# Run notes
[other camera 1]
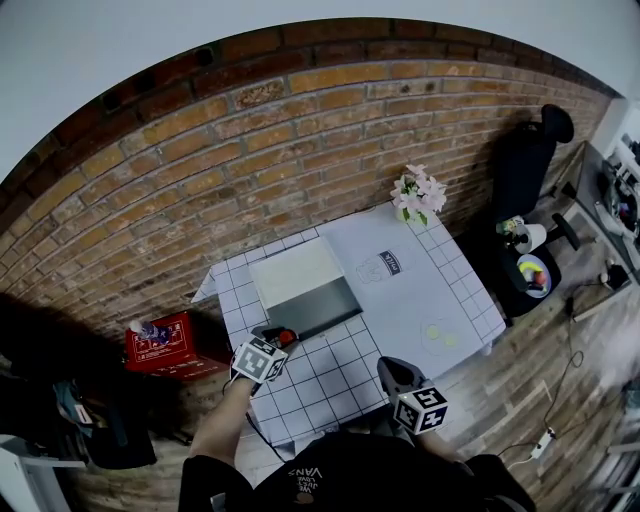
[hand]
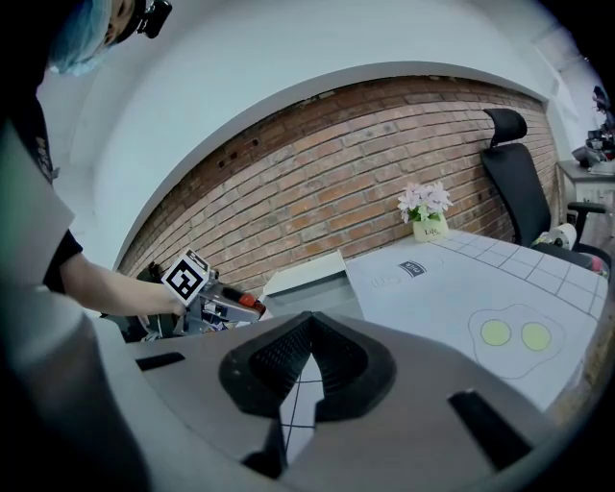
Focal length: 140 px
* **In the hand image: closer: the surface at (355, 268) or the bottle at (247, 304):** bottle at (247, 304)
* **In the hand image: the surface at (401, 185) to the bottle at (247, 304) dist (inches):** 25.2
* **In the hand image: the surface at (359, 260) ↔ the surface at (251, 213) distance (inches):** 19.4
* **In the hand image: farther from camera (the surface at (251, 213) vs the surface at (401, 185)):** surface at (251, 213)
